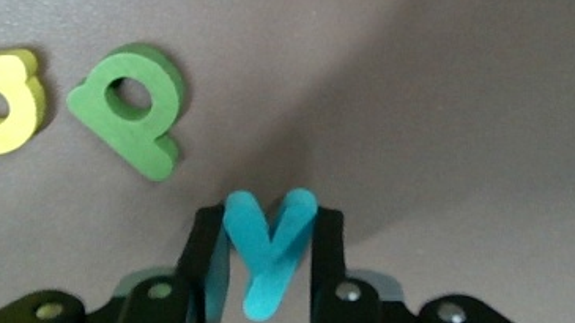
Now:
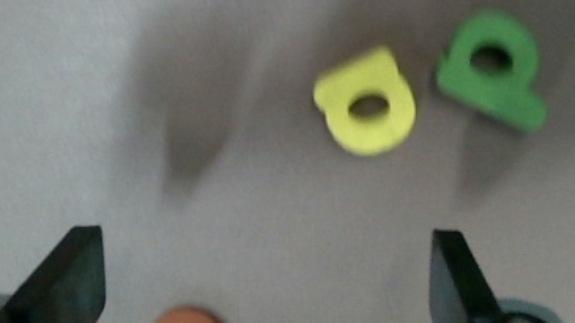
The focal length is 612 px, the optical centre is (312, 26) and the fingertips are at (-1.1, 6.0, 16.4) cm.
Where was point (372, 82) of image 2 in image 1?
out of view
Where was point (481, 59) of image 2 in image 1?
[125, 93]
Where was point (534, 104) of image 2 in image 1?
[160, 153]
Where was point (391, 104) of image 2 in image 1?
[11, 110]
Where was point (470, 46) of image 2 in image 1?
[110, 78]
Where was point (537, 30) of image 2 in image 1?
[195, 86]
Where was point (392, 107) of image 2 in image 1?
[11, 113]
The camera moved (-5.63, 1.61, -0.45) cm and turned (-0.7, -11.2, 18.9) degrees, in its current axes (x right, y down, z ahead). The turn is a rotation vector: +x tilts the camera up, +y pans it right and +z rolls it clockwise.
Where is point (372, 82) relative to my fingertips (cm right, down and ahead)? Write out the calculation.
In image 1: out of view, so can't triangulate
Estimated depth ≈ 16.4 cm
Right of the camera = (x - centre x) × depth / focal length = (372 - 312) × 16.4 / 612 = 1.6 cm
Down from the camera = (y - centre y) × depth / focal length = (82 - 26) × 16.4 / 612 = 1.5 cm
From the fingertips = (right, down, depth) - fingertips = (1.6, 1.5, 16.4) - (-1.1, 6.0, 16.4) = (2.7, -4.5, 0.0) cm
Would closing now pinch that exact spot? no
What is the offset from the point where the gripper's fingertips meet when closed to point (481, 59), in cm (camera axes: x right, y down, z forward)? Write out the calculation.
In image 1: (125, 93)
Lens distortion: small
With the camera's turn undone = (125, 93) rotated by (0.7, 11.2, -18.9) degrees = (277, 119)
Shift in x = 277 - 481 = -204 px
Pixels from centre = 277 - 312 = -35 px
Depth = (focal length × move right - pixels from centre × move ahead) / shift = (612 × (-5.63) - (-35) × (-0.45)) / (-204) = (-3445.56 - 15.75) / (-204) = -3461.31 / (-204) = 17.0 cm
Right of the camera = (x - centre x) × depth / focal length = (481 - 312) × 17.0 / 612 = 4.7 cm
Down from the camera = (y - centre y) × depth / focal length = (59 - 26) × 17.0 / 612 = 0.9 cm
From the fingertips = (right, down, depth) - fingertips = (4.7, 0.9, 17.0) - (-1.1, 6.0, 16.4) = (5.8, -5.1, 0.6) cm
Would closing now pinch that exact spot? no
